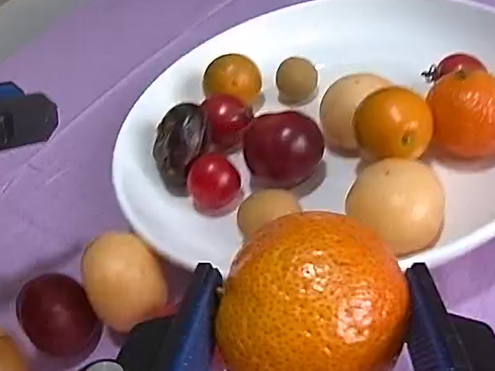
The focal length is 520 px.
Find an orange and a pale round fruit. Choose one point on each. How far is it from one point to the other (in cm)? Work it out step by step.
Orange: at (315, 303), depth ≈ 9.8 cm
Pale round fruit: at (394, 198), depth ≈ 20.6 cm
Gap in the image plane ≈ 3.5 cm
Depth gap = 20.6 − 9.8 = 10.8 cm
Straight-line distance = √(gap in the image plane² + depth gap²) = √(3.5² + 10.8²) = 11.4 cm
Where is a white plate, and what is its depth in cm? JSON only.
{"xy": [394, 35], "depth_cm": 35.7}
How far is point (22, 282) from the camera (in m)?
0.265
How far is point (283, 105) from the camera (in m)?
0.332
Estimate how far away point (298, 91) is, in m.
0.320
